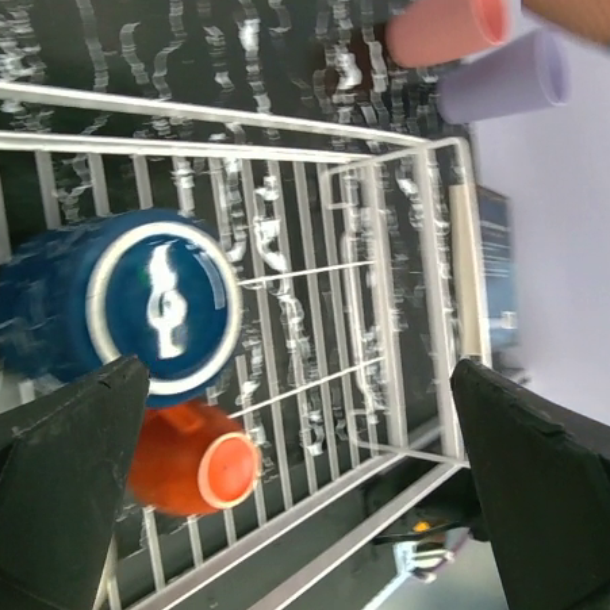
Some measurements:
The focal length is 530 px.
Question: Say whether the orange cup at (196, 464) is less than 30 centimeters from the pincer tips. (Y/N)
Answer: Y

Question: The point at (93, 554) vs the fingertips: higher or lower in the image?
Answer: lower

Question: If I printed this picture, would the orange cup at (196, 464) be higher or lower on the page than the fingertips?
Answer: lower

